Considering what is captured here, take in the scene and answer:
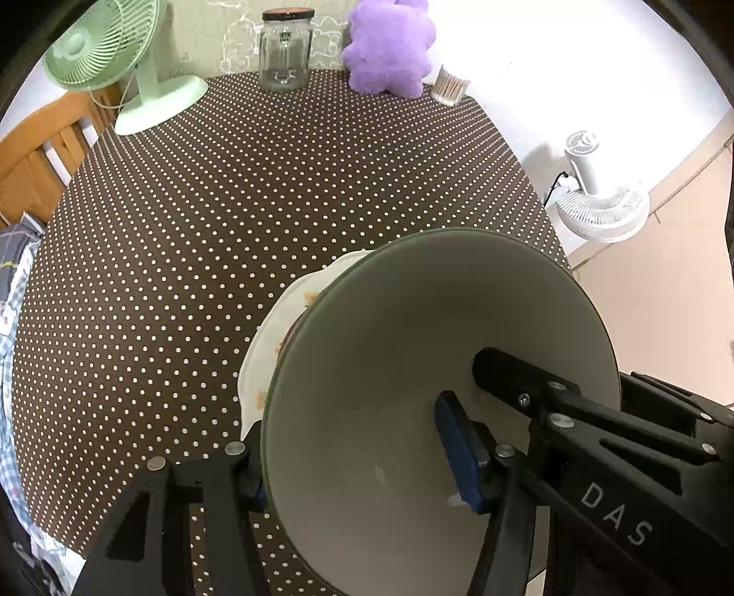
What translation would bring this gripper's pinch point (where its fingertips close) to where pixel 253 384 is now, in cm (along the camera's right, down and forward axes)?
(-6.1, 0.0, 0.6)

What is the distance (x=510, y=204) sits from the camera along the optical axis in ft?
0.968

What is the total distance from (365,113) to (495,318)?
0.343 meters

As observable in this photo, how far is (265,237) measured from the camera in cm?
21.0

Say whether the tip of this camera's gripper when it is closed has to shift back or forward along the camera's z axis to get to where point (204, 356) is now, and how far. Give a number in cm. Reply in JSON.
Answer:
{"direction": "forward", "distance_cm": 4.0}

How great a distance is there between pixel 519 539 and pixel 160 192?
34.1cm

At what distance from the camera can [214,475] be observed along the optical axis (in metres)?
0.062

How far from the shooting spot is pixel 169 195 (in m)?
0.206

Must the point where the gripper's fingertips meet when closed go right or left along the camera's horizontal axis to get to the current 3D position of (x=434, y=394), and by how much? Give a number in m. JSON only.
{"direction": "right", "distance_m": 0.027}

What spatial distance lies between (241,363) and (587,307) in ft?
0.638

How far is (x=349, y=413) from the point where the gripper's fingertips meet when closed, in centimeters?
4.1

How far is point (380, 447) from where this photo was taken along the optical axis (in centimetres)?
9.7

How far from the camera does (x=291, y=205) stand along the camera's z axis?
0.227m

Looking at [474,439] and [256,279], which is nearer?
[474,439]

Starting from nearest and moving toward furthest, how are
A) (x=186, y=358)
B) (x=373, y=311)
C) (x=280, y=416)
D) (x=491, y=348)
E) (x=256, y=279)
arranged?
(x=280, y=416), (x=373, y=311), (x=491, y=348), (x=186, y=358), (x=256, y=279)

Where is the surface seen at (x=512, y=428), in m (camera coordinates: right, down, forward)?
(0.063, 0.049, 0.106)

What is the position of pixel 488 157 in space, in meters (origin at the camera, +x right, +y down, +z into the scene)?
(0.168, -0.228, 0.324)

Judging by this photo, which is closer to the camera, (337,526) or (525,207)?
(337,526)

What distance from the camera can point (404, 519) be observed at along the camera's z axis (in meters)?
0.084

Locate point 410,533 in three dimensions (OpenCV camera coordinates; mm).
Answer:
(15, 79, 81)

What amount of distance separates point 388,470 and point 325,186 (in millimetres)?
238

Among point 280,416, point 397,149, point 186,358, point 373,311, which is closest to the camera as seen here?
point 280,416

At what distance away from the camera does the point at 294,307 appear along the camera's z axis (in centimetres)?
15.5

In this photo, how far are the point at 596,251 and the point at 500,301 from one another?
1.224 meters

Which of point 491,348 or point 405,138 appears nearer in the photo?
point 491,348

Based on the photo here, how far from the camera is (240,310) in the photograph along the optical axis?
18.7 cm

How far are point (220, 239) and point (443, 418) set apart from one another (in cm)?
20.9
